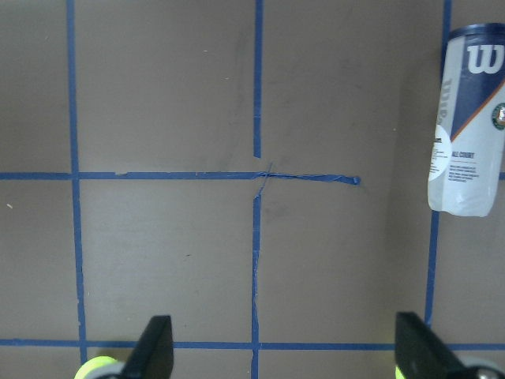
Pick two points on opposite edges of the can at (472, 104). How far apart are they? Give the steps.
Physical span ~ 21.4 cm
Endpoints: (458, 215), (484, 23)
Span in the image = sqrt((484 - 458)**2 + (215 - 23)**2) = 194 px
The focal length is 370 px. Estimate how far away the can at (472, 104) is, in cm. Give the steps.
Distance = focal length * physical span / span in the image = 370 * 21.4 / 194 = 40.8 cm
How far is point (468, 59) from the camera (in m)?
0.41
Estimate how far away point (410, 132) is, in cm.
47.6
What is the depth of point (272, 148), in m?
0.48
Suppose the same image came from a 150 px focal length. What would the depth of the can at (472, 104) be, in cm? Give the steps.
Distance = focal length * physical span / span in the image = 150 * 21.4 / 194 = 16.5 cm
